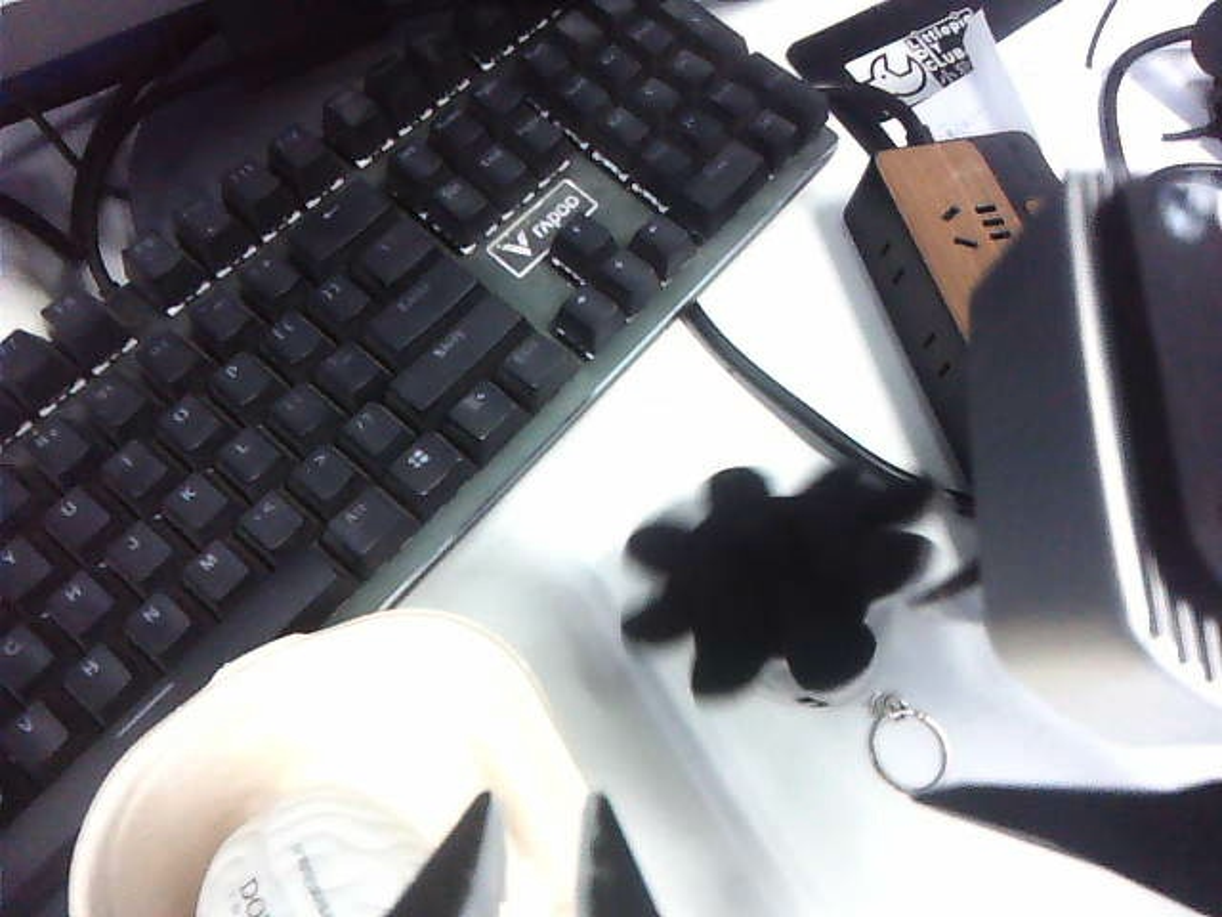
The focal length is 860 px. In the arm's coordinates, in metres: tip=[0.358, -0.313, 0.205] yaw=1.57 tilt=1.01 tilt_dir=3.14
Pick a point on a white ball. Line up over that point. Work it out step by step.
White ball: at (329, 854)
Spot straight below the gripper: (579, 884)
Offset right in the image ~ -0.058 m
Offset up in the image ~ 0.003 m
Image right, in the arm's axes = (cos(yaw), sin(yaw)) = (cos(1.57), sin(1.57)) = (0.001, 1.000)
Image up, in the arm's axes = (-sin(yaw), cos(yaw)) = (-1.000, 0.001)
Move = offset right * image right + offset up * image up = -0.058 * (0.001, 1.000) + 0.003 * (-1.000, 0.001) = (-0.003, -0.058) m
Goal = tip + move = (0.358, -0.313) + (-0.003, -0.058) = (0.355, -0.371) m
Distance to move = sqrt((-0.003)**2 + (-0.058)**2) = 0.058 m
Lined up already (within 0.02 m)? 0.058 >= 0.02, so no
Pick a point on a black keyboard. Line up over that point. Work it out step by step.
Black keyboard: at (252, 440)
Spot straight below the gripper: (579, 884)
Offset right in the image ~ -0.099 m
Offset up in the image ~ 0.111 m
Image right, in the arm's axes = (cos(yaw), sin(yaw)) = (cos(1.57), sin(1.57)) = (0.001, 1.000)
Image up, in the arm's axes = (-sin(yaw), cos(yaw)) = (-1.000, 0.001)
Move = offset right * image right + offset up * image up = -0.099 * (0.001, 1.000) + 0.111 * (-1.000, 0.001) = (-0.111, -0.099) m
Goal = tip + move = (0.358, -0.313) + (-0.111, -0.099) = (0.247, -0.412) m
Distance to move = sqrt((-0.111)**2 + (-0.099)**2) = 0.149 m
Lined up already (within 0.02 m)? 0.149 >= 0.02, so no
